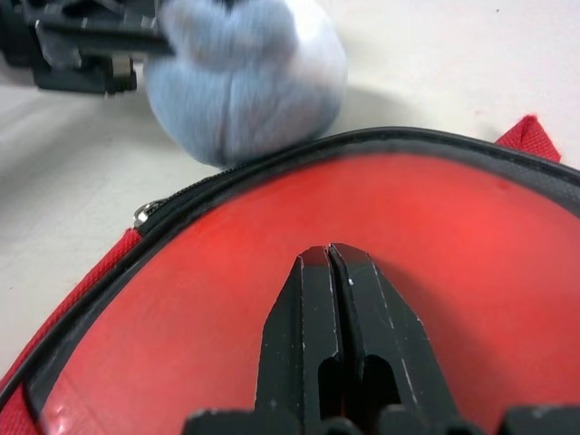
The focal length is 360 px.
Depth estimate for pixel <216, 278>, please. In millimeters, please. The estimated depth of pixel <216, 278> from the camera is 113 mm.
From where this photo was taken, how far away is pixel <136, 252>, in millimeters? Looking through the camera, pixel <136, 252> is about 119 mm away.
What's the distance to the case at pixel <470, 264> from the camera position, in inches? The case at pixel <470, 264> has a depth from the camera of 4.0 in.
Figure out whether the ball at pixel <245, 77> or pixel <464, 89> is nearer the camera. Of pixel <464, 89> and the ball at pixel <245, 77>, nearest the camera position is the ball at pixel <245, 77>.
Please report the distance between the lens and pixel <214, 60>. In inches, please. The z-distance from the camera to pixel <214, 60> is 4.3 in.
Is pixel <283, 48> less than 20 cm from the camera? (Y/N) Y.
